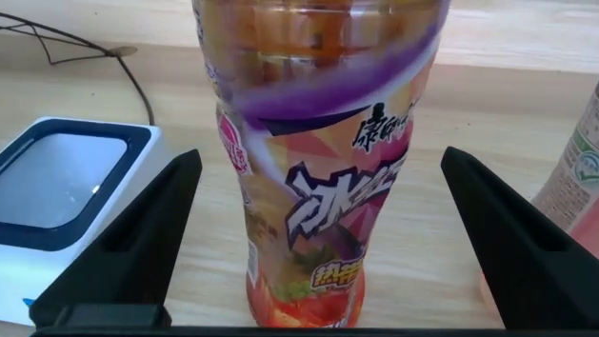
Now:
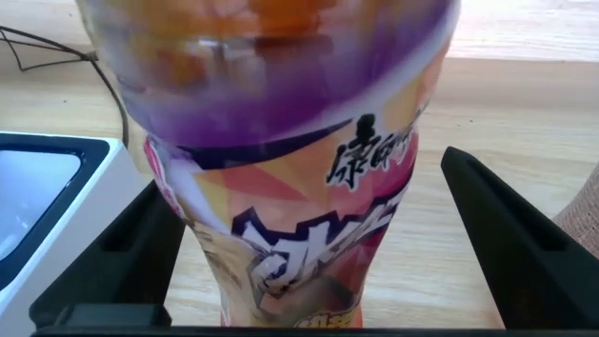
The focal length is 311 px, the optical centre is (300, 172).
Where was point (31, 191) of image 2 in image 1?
[88, 168]
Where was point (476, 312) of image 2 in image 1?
[464, 287]
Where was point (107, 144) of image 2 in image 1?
[149, 131]
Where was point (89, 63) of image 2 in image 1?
[115, 59]
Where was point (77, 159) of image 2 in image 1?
[124, 143]
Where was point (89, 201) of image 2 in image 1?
[135, 178]
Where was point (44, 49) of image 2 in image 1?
[70, 44]
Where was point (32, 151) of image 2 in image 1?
[84, 135]
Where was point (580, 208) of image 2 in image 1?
[548, 194]
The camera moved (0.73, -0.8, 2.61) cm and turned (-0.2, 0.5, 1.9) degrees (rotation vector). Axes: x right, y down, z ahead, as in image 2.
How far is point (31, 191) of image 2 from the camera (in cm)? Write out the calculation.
In image 1: (88, 168)
Lens distortion: small
With the camera's turn undone = (88, 168) rotated by (0.2, -0.5, -1.9) degrees = (84, 174)
Shift in x = 84 - 31 = 53 px
Pixels from centre = 84 - 300 = -216 px
Depth = (focal length * move right - pixels from centre * move ahead) / shift = (311 * 0.73 - (-216) * 2.61) / 53 = (227.03 - (-563.76)) / 53 = 790.79 / 53 = 14.9 cm
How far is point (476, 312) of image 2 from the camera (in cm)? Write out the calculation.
In image 1: (464, 287)
Lens distortion: small
With the camera's turn undone = (464, 287) rotated by (0.2, -0.5, -1.9) degrees = (464, 280)
Shift in y = 280 - 312 = -32 px
Pixels from centre = 280 - 172 = 108 px
Depth = (focal length * move down - pixels from centre * move ahead) / shift = (311 * (-0.8) - 108 * 2.61) / (-32) = (-248.8 - 281.88) / (-32) = -530.68 / (-32) = 16.6 cm
